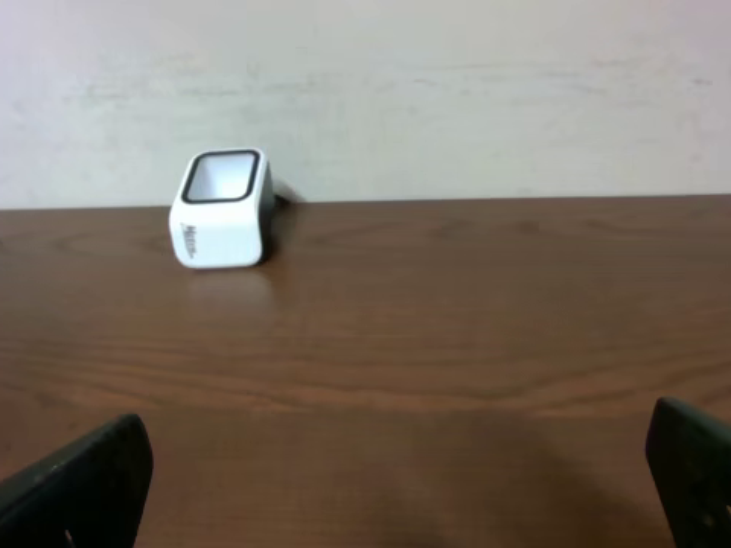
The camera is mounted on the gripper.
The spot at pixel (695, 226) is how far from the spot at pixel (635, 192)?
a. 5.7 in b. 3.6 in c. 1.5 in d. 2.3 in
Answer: b
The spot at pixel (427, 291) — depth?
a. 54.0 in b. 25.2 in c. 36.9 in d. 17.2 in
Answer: d
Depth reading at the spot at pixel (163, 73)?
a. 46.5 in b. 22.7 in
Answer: b
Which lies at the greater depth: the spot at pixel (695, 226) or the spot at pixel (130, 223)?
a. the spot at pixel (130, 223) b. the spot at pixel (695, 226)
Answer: a
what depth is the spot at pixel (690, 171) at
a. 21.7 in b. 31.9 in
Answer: a
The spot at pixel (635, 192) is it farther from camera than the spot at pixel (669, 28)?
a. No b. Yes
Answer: b
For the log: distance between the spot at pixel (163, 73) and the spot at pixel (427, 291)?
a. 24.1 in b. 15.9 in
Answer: b
